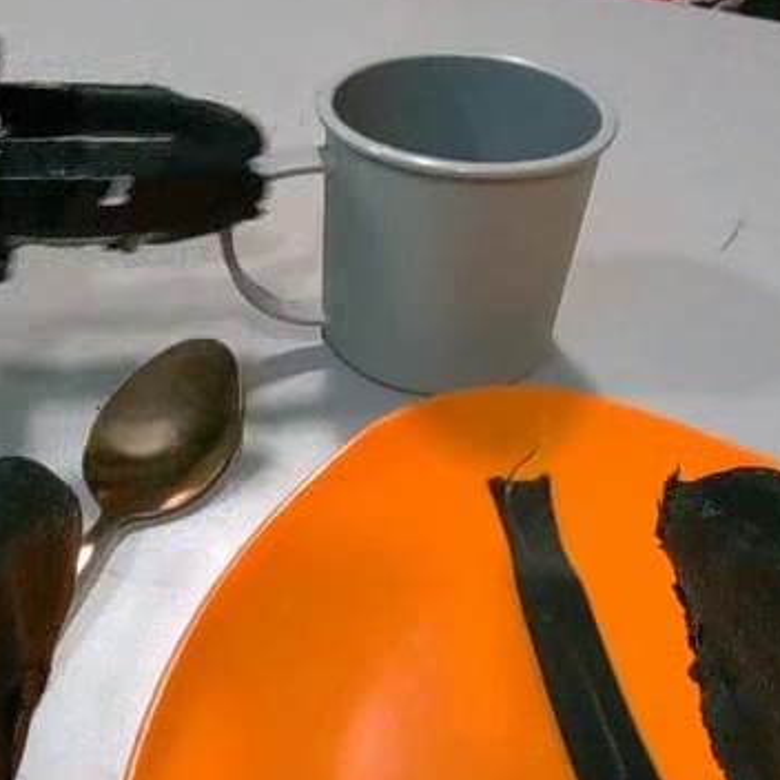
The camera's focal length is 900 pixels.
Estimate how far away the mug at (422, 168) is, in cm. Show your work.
Real size ≈ 10.4 cm
Edge pixels: (360, 371), (458, 56)
Size in pixels = sqrt((458 - 360)^2 + (371 - 56)^2) = 330 px
Depth = focal length * real size / size in pixels = 900 * 10.4 / 330 = 28.4 cm
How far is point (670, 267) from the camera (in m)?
0.35
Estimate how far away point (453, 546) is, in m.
0.24
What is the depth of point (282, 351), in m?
0.30
